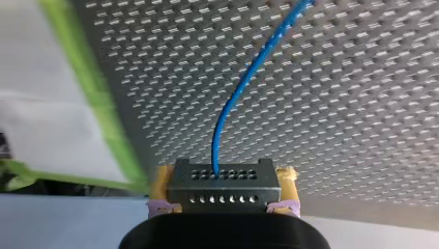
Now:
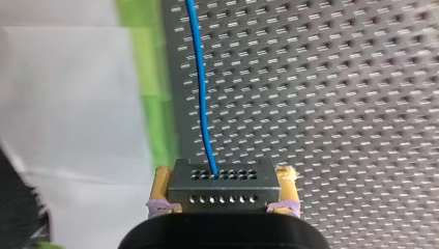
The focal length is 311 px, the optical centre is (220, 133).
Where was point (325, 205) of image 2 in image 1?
[249, 120]
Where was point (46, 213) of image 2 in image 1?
out of view
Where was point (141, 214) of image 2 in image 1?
[80, 132]
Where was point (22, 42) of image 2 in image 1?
out of view
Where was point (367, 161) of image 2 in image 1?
[283, 73]
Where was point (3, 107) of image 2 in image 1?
out of view
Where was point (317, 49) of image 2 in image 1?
out of view
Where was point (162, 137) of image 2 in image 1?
[78, 50]
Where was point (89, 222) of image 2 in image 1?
[36, 140]
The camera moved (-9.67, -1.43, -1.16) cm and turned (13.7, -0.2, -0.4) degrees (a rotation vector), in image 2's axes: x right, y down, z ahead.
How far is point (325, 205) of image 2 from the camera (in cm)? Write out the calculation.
In image 1: (249, 120)
Lens distortion: small
With the camera's turn undone = (249, 120) rotated by (-13.7, 0.2, 0.4) degrees = (250, 195)
Disparity in x = 250 - 325 = -75 px
Pixels from centre = 250 - 220 = 30 px
Depth = (focal length × move right - pixels from centre × move ahead) / disparity = (311 × (-9.67) - 30 × (-1.16)) / (-75) = (-3007.37 - (-34.8)) / (-75) = -2972.57 / (-75) = 39.6 cm
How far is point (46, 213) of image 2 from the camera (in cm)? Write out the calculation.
In image 1: out of view, so can't triangulate
Estimated depth ≈ 59.8 cm
